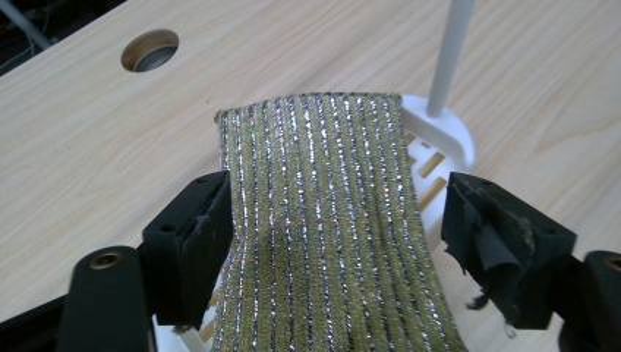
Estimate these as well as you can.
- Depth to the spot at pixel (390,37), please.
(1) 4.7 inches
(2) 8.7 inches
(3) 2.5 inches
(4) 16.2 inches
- (2) 8.7 inches
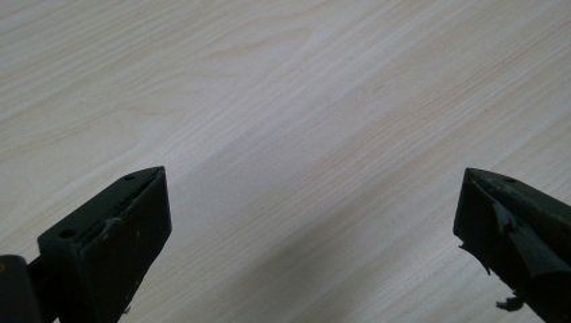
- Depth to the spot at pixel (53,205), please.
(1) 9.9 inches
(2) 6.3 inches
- (2) 6.3 inches
